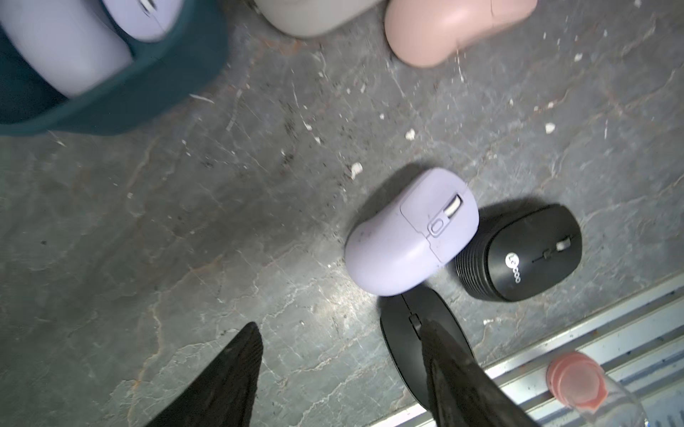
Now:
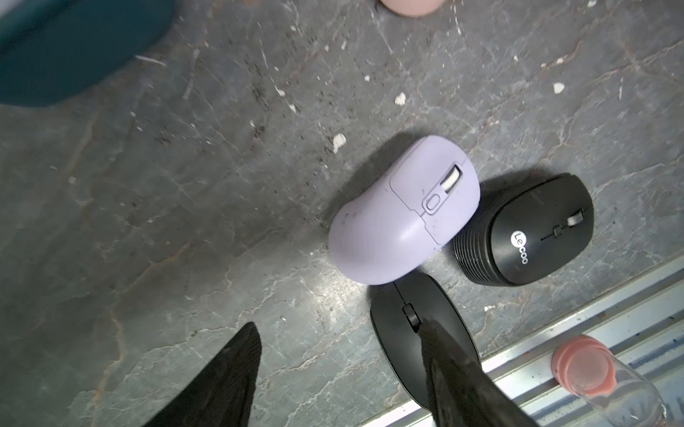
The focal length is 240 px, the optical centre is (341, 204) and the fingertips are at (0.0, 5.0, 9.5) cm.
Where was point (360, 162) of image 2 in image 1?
[374, 187]
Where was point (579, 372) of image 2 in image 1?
[572, 385]
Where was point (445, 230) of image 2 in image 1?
[447, 250]
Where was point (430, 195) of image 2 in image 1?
[434, 220]
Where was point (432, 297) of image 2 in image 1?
[435, 309]
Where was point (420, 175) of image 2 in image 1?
[426, 202]
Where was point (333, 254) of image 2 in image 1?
[348, 267]
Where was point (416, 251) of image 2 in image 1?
[422, 268]
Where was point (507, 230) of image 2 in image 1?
[502, 252]
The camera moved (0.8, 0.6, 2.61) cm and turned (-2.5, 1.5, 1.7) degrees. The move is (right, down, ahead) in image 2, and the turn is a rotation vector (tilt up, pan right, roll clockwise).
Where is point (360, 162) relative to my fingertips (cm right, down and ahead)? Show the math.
Same point in image 1: (374, 187)
Lens distortion: small, but non-square pixels can throw off triangulation
Depth by eye ≈ 17.2 cm
Right of the camera ≈ 1.4 cm
Down from the camera ≈ -2.8 cm
From the fingertips = (right, down, depth) − fingertips = (1.4, -2.8, 17.2) − (0.0, 5.0, 9.5) = (1.4, -7.8, 7.7) cm
Between the fingers? no
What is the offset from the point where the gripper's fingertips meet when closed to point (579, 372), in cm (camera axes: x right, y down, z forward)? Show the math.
Same point in image 1: (572, 385)
Lens distortion: small
With the camera's turn undone = (572, 385) rotated by (2.5, -1.5, -1.7) degrees = (558, 359)
Shift in x = 558 − 579 = -21 px
Pixels from centre = 558 − 341 = 217 px
Depth = (focal length × move right − pixels from centre × move ahead) / shift = (240 × 0.8 − 217 × 2.61) / (-21) = (192 − 566.37) / (-21) = -374.37 / (-21) = 17.8 cm
Right of the camera ≈ 17.7 cm
Down from the camera ≈ 11.8 cm
From the fingertips = (right, down, depth) − fingertips = (17.7, 11.8, 17.8) − (0.0, 5.0, 9.5) = (17.7, 6.8, 8.3) cm
Between the fingers? no
